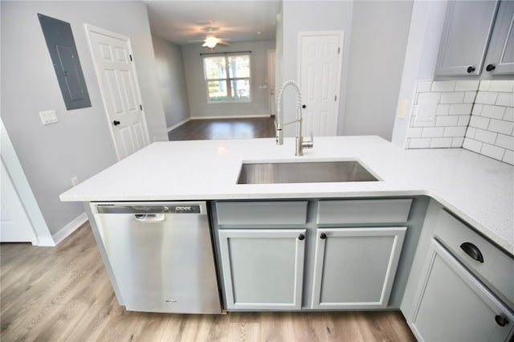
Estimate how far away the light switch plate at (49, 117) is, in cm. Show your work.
Opposite edges: (40, 119), (57, 115)
True span ≈ 16.0 cm
Span in the image = √((57 − 40)² + (119 − 115)²) = 17 px
Focal length ≈ 230 px
Distance from the camera = focal length × true span ÷ span in the image = 230 × 16.0 ÷ 17 = 216.5 cm
